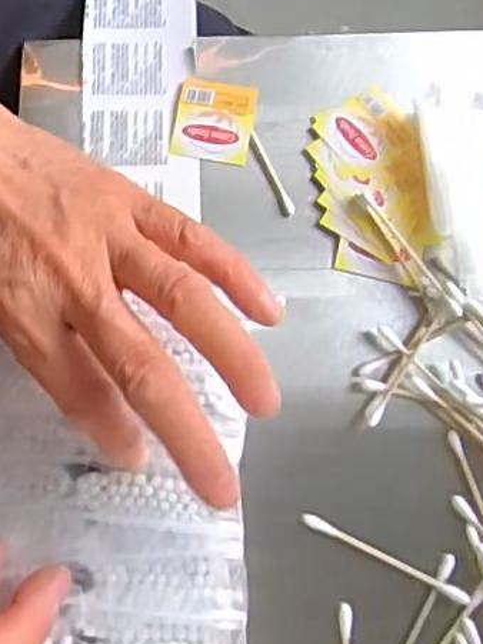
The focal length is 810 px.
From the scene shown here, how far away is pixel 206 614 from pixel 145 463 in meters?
0.054

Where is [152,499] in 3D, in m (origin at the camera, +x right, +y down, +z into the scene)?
(-0.034, 0.063, 0.314)

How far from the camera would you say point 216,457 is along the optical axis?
26.6 centimetres

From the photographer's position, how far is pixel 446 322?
16.32 inches

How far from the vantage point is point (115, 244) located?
26.4 centimetres

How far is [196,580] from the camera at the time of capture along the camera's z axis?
0.314 m

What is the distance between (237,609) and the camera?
31.2 centimetres

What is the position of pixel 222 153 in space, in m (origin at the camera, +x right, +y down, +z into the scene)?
(-0.010, -0.087, 0.413)

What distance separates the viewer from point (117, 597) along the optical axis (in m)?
0.309

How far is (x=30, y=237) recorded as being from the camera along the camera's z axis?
0.257 meters

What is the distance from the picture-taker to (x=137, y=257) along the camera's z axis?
260 mm

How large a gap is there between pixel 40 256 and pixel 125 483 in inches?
3.98

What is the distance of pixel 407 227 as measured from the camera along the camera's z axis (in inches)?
16.03

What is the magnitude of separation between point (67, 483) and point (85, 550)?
0.023m

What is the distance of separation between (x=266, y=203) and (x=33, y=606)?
216 mm

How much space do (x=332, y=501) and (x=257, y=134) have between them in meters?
0.283

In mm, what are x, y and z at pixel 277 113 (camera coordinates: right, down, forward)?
(19, -109, 419)
